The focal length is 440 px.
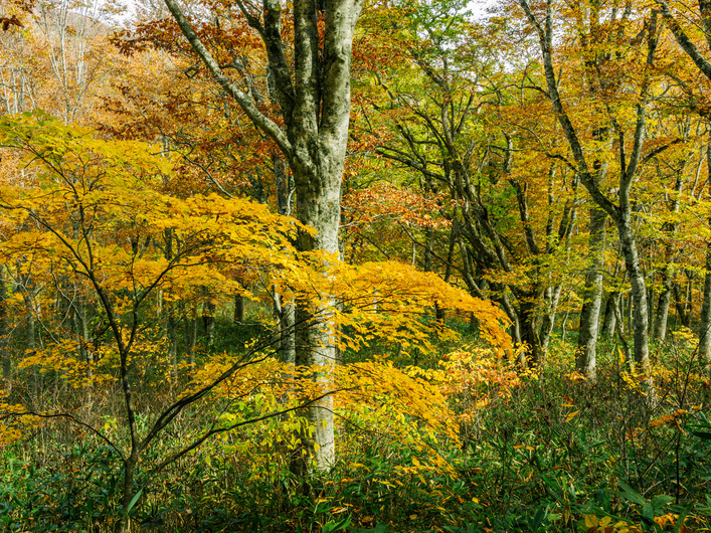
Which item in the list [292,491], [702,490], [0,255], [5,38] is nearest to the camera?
[702,490]

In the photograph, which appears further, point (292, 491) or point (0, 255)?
point (292, 491)

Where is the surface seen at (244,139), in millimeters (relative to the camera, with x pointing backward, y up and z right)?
(-9334, 2735, -2374)

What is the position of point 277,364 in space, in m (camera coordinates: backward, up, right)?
(-4.00, -0.88, -0.71)

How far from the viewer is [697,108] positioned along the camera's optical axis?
6.79m

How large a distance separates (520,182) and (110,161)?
38.4 feet

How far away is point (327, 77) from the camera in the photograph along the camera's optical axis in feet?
15.1

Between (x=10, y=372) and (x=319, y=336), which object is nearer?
(x=319, y=336)

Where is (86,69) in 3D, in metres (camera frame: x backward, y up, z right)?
(-17.18, 7.85, -10.70)

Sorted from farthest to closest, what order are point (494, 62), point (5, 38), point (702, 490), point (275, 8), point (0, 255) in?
1. point (5, 38)
2. point (494, 62)
3. point (275, 8)
4. point (0, 255)
5. point (702, 490)

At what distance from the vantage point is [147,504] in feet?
13.5

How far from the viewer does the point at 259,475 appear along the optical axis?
4.09 m

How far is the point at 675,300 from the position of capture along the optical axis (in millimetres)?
20637

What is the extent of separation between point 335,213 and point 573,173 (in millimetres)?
8738

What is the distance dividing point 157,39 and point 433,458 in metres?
8.10

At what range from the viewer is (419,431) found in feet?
21.2

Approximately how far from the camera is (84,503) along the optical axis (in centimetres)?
413

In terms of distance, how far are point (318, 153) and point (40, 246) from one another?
261 centimetres

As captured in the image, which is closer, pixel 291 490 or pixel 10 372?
pixel 291 490

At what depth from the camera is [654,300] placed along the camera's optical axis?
2105cm

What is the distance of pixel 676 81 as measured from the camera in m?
7.34

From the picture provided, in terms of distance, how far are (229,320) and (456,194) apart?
1264 centimetres

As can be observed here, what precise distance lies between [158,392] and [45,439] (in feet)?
10.6
